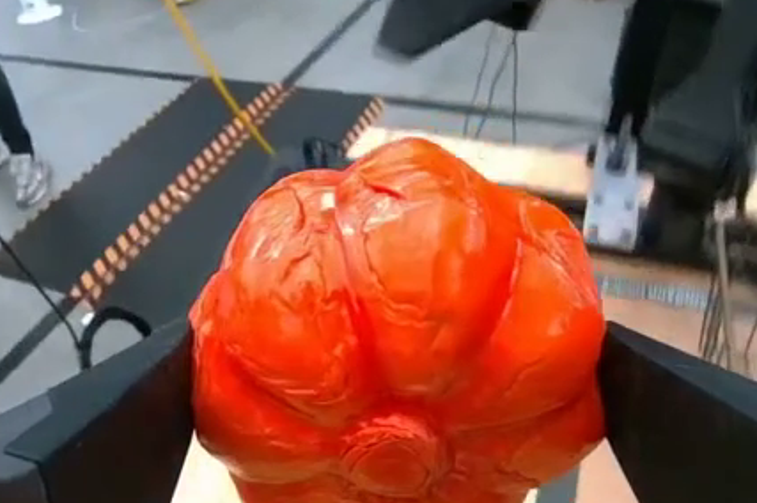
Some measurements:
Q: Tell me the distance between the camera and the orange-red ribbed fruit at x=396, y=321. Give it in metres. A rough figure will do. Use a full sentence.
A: Looking through the camera, the orange-red ribbed fruit at x=396, y=321 is about 0.08 m away.
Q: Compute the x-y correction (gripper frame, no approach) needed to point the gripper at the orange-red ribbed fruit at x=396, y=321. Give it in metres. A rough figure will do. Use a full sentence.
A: To face the orange-red ribbed fruit at x=396, y=321 head-on, the hand should translate 0.00 m left and 0.02 m up.
